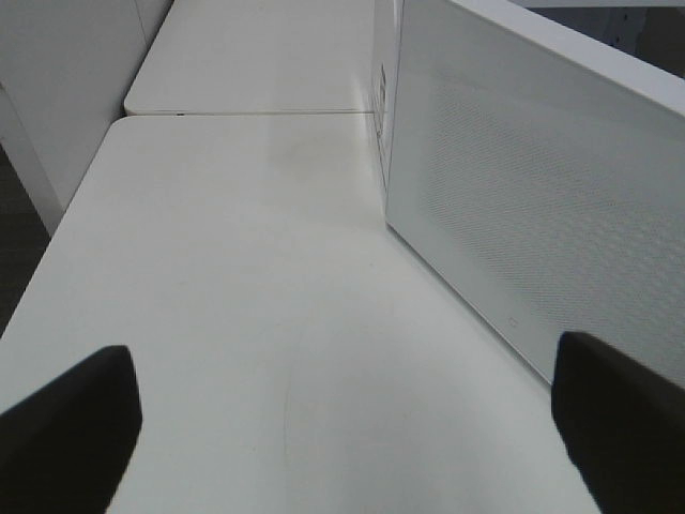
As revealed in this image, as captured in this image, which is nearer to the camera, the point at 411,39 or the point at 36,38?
the point at 411,39

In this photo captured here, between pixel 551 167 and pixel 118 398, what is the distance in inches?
12.27

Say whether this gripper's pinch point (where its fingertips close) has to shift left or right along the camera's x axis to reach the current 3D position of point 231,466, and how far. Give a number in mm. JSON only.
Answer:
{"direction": "left", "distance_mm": 80}

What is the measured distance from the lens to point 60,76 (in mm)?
595

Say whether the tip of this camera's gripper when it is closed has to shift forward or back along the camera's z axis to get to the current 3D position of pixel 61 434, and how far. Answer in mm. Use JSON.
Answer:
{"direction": "back", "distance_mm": 30}

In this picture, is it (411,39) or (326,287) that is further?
(326,287)

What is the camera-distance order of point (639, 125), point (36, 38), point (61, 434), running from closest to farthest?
1. point (61, 434)
2. point (639, 125)
3. point (36, 38)

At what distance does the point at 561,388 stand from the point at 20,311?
20.22 inches

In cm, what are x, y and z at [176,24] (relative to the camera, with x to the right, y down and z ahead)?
(-29.4, -37.5, 95.4)

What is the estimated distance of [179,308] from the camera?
495mm

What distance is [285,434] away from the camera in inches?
16.05

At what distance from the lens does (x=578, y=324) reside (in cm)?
38.0

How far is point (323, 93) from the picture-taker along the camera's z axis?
2.557 feet

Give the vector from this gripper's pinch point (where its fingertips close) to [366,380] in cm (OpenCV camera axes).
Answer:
(2.2, 9.0, 31.9)

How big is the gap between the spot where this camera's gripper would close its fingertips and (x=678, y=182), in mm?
247

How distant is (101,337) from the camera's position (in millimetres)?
473

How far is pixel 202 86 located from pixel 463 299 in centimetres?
52.1

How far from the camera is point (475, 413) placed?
419 mm

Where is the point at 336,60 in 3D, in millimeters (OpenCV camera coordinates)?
(-6, -279, 854)

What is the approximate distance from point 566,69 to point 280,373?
0.311m

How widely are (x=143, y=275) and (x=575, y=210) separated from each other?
1.295 ft

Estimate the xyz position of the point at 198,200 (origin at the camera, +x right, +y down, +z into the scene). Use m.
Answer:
(-0.163, -0.038, 0.607)

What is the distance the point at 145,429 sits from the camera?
41.1 centimetres

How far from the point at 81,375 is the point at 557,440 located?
392 mm

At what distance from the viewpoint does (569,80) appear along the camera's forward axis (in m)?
0.313

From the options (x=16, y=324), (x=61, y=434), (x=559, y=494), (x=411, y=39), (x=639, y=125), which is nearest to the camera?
(x=61, y=434)
